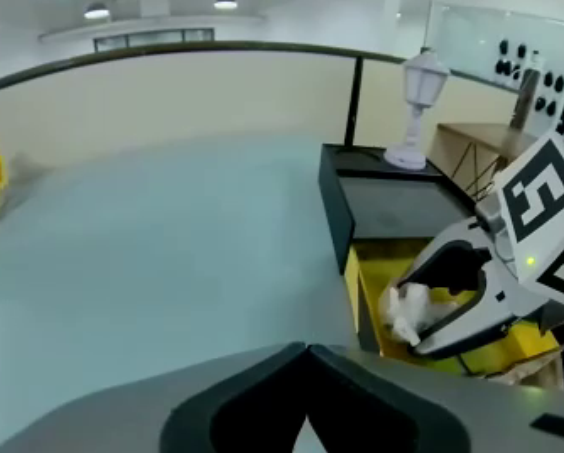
Is pixel (456, 46) in front of pixel (465, 195), as seen from the camera? Write 1 for yes and 0 for no.
0

Depth reading at pixel (146, 289)? [cm] A rough figure will do.
28cm

For pixel (463, 56) and pixel (404, 174), which is farther from the camera?
Pixel (463, 56)

depth of pixel (225, 316)
[cm] A rough figure will do.
26cm

Calculate the distance from pixel (463, 56) to pixel (404, 174). [cm] A rough figure will do.
523cm

Range to pixel (424, 185)? [cm] A rough figure will do.
38cm

